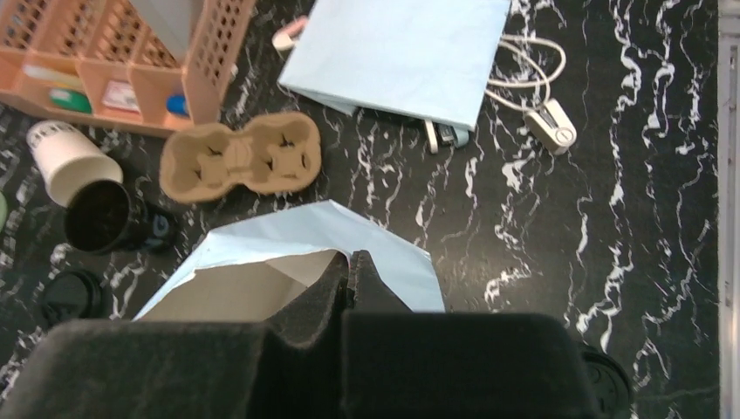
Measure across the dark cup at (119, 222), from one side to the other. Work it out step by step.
True size ≈ 8.1 cm
Edges: (118, 183), (121, 250)
Size in the image = sqrt((121 - 118)^2 + (250 - 183)^2) = 67 px
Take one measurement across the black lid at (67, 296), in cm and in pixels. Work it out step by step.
True size ≈ 8.3 cm
Edges: (40, 303), (99, 288)
Size in the image = sqrt((99 - 40)^2 + (303 - 288)^2) = 61 px
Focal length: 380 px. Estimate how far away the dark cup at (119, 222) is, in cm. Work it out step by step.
Distance = focal length * true size / size in the image = 380 * 8.1 / 67 = 45.9 cm
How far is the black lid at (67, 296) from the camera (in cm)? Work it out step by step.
Distance = focal length * true size / size in the image = 380 * 8.3 / 61 = 51.7 cm
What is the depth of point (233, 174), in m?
0.487
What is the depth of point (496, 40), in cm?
49.3
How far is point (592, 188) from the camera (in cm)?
46.7
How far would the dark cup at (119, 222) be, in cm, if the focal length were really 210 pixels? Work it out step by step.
Distance = focal length * true size / size in the image = 210 * 8.1 / 67 = 25.4 cm
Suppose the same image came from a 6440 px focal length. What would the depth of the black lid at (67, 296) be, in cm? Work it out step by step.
Distance = focal length * true size / size in the image = 6440 * 8.3 / 61 = 876.3 cm
